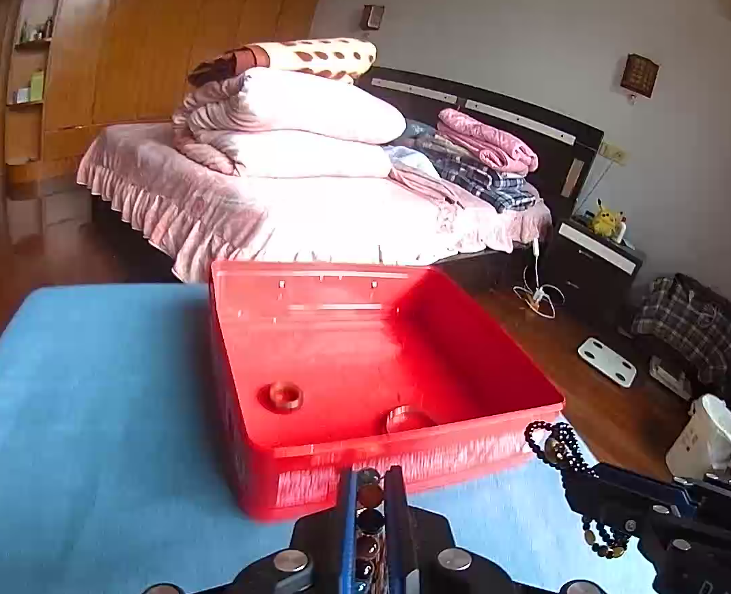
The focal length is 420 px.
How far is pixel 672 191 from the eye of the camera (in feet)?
6.206

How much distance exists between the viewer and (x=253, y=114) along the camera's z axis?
1015mm

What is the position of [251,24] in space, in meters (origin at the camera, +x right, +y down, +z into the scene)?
(-0.965, -2.429, 3.000)

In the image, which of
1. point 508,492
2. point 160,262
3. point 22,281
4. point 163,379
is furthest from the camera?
point 22,281

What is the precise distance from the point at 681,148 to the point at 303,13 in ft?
10.760

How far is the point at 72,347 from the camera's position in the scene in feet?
1.031

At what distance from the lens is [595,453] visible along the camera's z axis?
1.144 m

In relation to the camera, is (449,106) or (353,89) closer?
(353,89)

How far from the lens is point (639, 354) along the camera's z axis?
190.6 cm

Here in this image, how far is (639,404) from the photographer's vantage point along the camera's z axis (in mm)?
1479

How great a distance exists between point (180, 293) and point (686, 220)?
2529 millimetres

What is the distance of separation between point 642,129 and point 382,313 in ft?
7.871

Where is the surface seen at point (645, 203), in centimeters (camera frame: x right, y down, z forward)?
(161.0, -61.9, 201.8)

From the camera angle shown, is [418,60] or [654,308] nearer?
[654,308]

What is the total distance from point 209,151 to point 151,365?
99.8cm

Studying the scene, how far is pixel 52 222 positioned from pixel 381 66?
8.477ft

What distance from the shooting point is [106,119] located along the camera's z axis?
2554mm

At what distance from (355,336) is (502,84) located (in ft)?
8.734

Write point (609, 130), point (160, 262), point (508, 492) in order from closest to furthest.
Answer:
point (508, 492)
point (160, 262)
point (609, 130)

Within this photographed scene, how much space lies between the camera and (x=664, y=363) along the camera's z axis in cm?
178.3

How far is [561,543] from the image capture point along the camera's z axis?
250 millimetres

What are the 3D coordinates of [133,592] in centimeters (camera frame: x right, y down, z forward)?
(-12.9, 15.3, 15.8)

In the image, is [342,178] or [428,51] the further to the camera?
[428,51]
